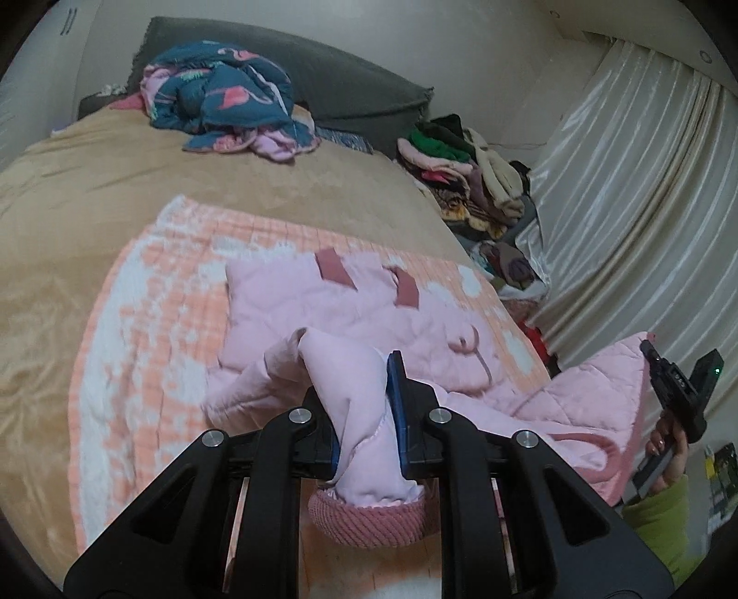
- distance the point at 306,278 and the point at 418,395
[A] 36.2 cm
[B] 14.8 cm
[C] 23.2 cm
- [A]
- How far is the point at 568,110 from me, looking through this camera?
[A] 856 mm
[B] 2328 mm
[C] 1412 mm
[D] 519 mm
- [C]
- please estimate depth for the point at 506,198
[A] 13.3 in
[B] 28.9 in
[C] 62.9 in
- [C]
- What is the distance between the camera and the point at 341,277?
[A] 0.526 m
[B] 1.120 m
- [A]
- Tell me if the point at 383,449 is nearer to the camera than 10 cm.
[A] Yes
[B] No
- [A]
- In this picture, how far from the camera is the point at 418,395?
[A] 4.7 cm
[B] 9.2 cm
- [B]
